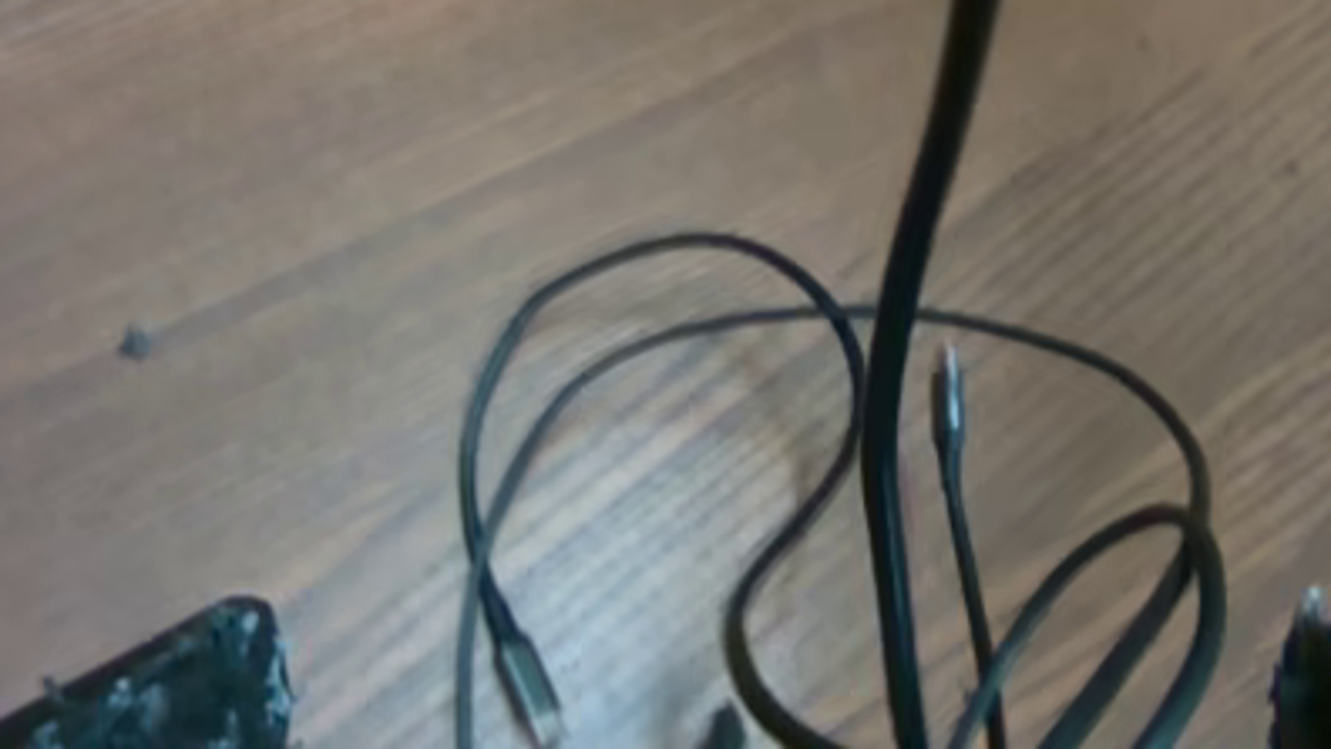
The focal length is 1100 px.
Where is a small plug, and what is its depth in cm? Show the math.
Location: (522, 680)
Edges: (502, 636), (556, 744)
Size in pixels = √((556 - 502)² + (744 - 636)²) = 121 px
Real size ≈ 3.4 cm
Depth = focal length · real size / size in pixels = 1100 · 3.4 / 121 = 30.9 cm
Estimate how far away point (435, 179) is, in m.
0.391
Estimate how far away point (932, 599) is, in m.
0.343
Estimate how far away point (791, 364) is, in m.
0.377
